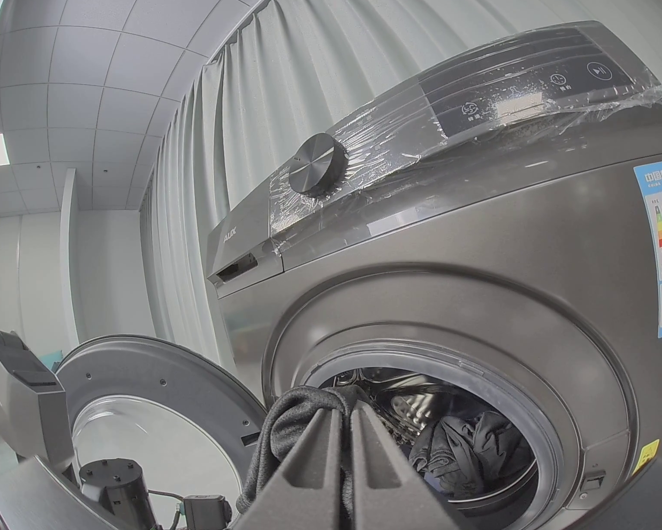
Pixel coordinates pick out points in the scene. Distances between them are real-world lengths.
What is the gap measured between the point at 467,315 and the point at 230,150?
1.482m

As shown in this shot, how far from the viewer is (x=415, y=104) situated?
15.2 centimetres

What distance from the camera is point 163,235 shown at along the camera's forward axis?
5.706 feet

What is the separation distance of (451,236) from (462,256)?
0.016m

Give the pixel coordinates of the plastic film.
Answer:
(479, 99)

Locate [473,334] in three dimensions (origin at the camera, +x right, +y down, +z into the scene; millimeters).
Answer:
(107, 51, 144)

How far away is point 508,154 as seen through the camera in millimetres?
113

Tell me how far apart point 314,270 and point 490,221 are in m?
0.161

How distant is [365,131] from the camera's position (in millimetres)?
182

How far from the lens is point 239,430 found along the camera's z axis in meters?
0.258

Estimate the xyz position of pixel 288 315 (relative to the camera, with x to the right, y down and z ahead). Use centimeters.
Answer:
(-5.2, 6.1, 26.6)

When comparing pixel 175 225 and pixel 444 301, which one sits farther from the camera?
pixel 175 225

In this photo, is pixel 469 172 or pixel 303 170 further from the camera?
pixel 303 170

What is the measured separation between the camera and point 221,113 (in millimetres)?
1347

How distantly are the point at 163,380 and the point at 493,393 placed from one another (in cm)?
38.1

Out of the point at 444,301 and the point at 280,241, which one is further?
the point at 280,241

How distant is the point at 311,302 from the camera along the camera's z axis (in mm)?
243

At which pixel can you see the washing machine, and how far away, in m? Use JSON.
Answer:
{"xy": [488, 279], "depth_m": 0.133}

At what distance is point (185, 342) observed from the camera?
1.504m
